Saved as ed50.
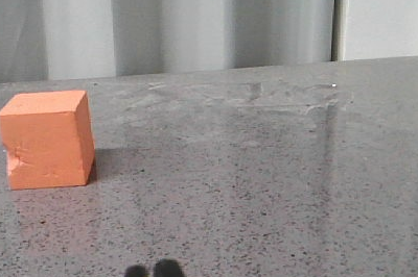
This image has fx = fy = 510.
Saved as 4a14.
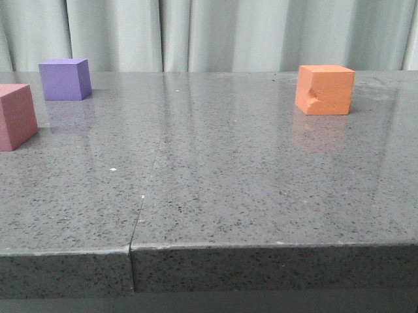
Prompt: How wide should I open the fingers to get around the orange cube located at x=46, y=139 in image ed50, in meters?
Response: 0.074 metres

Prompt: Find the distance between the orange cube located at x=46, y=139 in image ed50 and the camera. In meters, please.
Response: 0.385 metres

